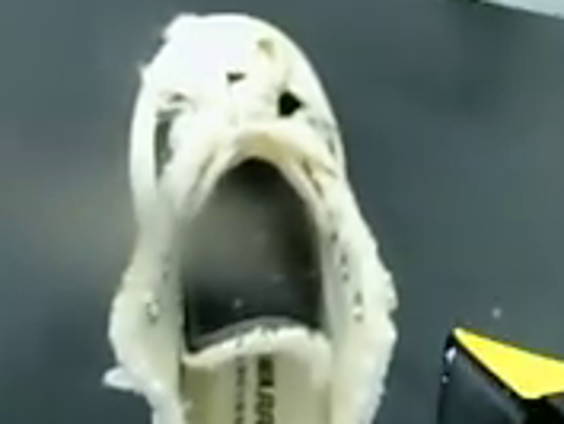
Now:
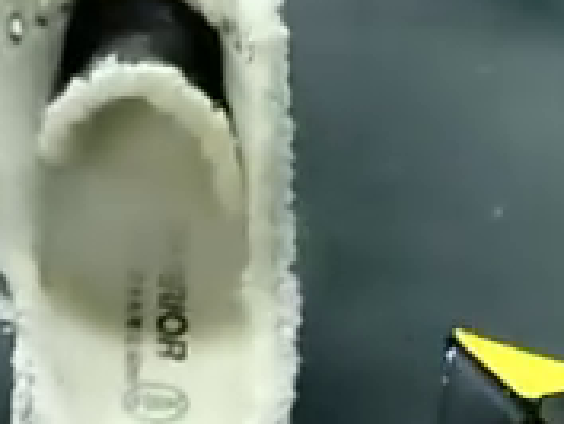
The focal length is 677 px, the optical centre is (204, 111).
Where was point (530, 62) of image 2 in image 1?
[554, 146]
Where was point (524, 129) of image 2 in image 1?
[535, 225]
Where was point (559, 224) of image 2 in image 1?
[542, 324]
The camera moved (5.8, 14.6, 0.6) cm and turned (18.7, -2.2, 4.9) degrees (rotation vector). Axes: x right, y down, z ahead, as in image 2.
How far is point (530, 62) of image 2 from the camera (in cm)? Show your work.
In image 1: (554, 146)
Lens distortion: too large to triangulate
Estimated depth ≈ 33.4 cm
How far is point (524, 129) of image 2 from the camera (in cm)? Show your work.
In image 1: (535, 225)
Lens distortion: too large to triangulate
Estimated depth ≈ 29.6 cm
